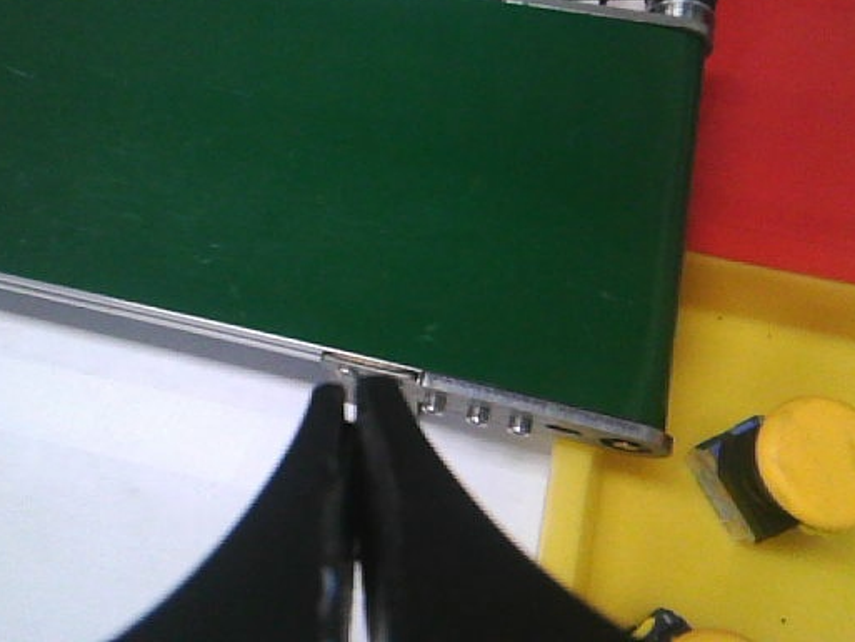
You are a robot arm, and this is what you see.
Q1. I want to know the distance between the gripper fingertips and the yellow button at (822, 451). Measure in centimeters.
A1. 19.0 cm

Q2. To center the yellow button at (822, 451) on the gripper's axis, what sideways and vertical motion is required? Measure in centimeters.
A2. right: 13.6 cm / down: 7.8 cm

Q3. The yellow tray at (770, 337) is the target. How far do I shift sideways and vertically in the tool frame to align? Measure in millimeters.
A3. right: 165 mm / down: 88 mm

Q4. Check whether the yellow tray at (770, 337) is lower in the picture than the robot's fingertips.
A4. no

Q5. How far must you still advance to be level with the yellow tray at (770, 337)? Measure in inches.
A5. 7.8 in

